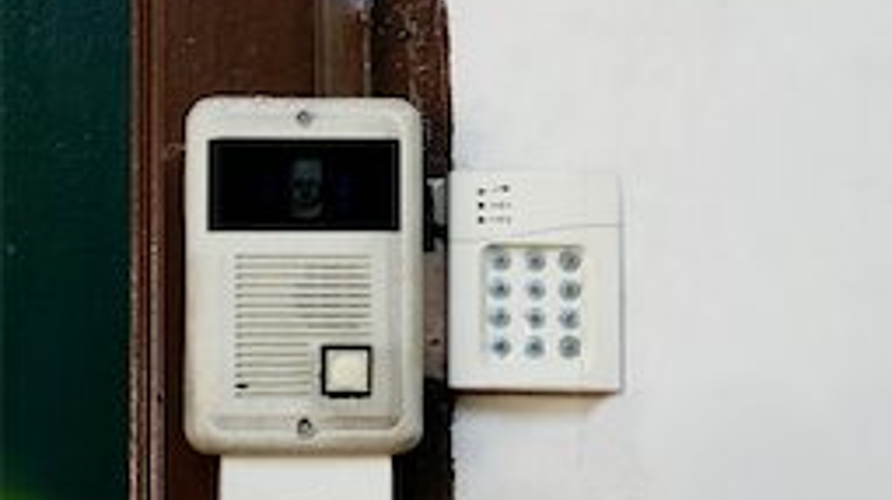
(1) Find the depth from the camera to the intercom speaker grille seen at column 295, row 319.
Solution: 2112mm
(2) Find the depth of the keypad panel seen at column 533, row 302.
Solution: 2168mm
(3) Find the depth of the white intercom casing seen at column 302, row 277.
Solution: 2114mm
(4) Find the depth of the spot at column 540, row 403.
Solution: 2176mm
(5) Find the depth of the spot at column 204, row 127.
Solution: 2123mm
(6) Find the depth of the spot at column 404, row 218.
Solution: 2119mm
